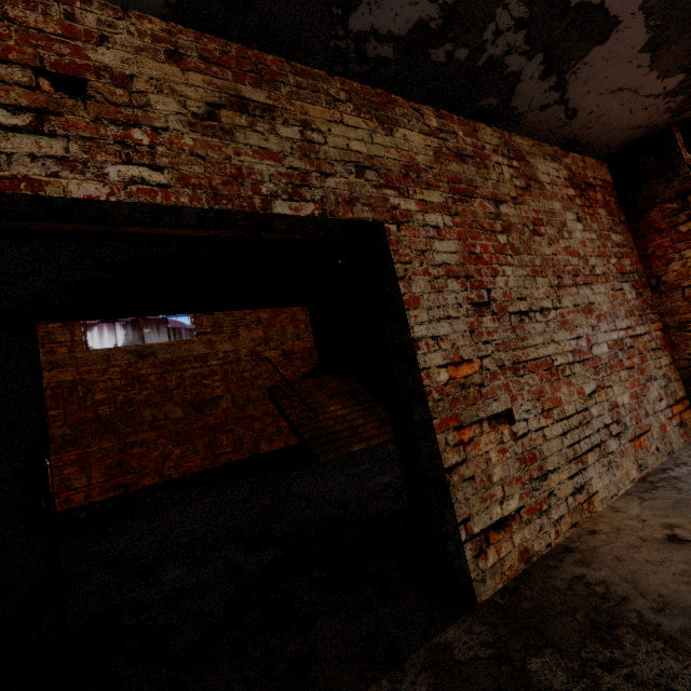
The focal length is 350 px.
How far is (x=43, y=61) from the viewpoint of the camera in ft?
4.58

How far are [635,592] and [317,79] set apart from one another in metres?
3.27

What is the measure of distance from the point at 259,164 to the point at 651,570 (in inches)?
115

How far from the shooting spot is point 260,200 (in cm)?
174

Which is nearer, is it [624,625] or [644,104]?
[624,625]

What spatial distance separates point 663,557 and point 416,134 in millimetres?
2985

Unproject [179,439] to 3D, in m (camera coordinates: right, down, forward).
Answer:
(-4.43, 2.53, 9.23)

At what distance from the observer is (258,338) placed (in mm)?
10891

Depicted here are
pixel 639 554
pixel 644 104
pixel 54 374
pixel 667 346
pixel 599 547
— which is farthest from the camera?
pixel 54 374

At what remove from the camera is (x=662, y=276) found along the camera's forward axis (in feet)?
12.4

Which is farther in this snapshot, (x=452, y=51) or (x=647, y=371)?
(x=647, y=371)

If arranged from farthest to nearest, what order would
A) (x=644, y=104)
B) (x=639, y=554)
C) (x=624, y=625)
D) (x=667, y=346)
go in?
(x=667, y=346), (x=644, y=104), (x=639, y=554), (x=624, y=625)

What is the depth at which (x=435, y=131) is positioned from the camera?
2.58 m

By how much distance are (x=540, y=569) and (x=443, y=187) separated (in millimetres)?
2521

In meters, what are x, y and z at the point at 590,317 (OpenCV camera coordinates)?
(2.18, -0.25, 3.09)

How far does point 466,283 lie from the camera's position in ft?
7.77

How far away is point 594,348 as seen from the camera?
3006 millimetres

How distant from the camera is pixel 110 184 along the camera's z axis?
1.42 metres

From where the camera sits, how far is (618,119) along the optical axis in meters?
3.29

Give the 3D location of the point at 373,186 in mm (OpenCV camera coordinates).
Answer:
(170, -986, 2139)

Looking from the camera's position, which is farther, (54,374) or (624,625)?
(54,374)

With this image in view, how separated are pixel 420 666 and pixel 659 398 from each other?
3.45m

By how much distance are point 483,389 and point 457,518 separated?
79cm
